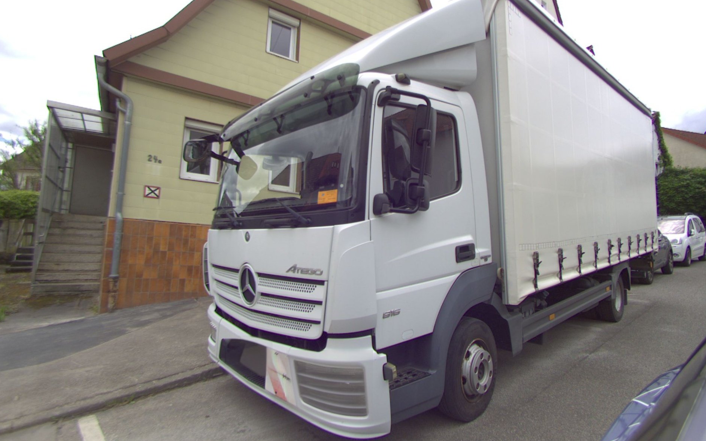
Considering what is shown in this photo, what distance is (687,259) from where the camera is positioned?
12.7m

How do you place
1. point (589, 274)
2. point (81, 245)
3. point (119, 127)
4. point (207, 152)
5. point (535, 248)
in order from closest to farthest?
point (535, 248) < point (207, 152) < point (589, 274) < point (119, 127) < point (81, 245)

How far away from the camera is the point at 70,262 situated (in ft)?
27.8

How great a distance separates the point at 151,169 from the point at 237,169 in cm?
406

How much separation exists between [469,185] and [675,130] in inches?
1404

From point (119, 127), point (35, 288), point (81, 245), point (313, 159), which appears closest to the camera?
point (313, 159)

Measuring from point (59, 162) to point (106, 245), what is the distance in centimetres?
523

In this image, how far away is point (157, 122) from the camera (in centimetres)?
685

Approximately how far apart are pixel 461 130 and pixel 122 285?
20.6 ft

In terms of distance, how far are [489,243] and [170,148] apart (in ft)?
20.3

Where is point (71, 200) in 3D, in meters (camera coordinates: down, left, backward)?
(-0.59, 8.65, -11.26)

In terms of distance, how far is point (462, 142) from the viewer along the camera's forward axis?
114 inches

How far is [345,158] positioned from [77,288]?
739cm

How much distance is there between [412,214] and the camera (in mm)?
2478

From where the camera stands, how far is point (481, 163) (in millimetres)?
3293

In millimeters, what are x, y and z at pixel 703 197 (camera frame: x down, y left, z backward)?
(-1275, -20481, -22080)

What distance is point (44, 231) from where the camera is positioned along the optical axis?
881cm

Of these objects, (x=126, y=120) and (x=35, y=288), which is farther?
(x=35, y=288)

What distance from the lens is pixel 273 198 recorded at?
3.12m

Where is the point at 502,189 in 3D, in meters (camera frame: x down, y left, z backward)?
(-0.25, -1.26, -3.15)

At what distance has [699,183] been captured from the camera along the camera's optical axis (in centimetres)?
2230

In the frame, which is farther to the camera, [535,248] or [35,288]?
[35,288]

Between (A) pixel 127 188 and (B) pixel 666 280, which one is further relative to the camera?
(B) pixel 666 280
